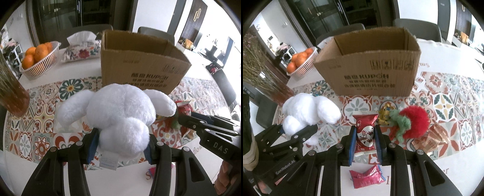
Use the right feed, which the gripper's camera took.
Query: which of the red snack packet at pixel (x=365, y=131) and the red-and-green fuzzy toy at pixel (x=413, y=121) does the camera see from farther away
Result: red-and-green fuzzy toy
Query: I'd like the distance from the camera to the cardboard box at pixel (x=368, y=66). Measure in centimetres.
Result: 17.0
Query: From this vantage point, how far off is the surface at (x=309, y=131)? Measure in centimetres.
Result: 12.2
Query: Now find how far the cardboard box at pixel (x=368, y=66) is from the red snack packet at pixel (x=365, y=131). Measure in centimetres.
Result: 12.2
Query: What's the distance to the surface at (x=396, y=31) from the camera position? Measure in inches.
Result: 7.7
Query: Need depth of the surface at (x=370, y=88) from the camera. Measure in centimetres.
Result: 24.2
